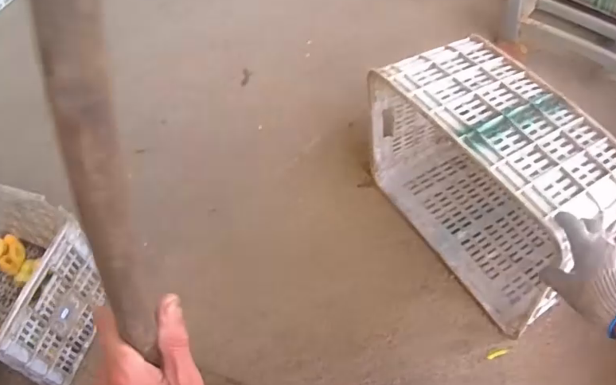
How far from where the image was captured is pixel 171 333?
11.85 inches

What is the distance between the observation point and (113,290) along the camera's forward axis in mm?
236

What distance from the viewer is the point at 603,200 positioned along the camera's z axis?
27.20 inches

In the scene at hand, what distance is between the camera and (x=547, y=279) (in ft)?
1.76

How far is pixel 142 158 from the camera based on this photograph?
55.71 inches

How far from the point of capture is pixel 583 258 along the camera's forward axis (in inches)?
19.09

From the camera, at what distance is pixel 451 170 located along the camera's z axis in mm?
1173

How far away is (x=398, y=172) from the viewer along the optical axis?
1.17m

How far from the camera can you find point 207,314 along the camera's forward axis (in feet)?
3.46

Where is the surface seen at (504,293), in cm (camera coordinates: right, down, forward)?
(41.6, 20.6, 96.4)
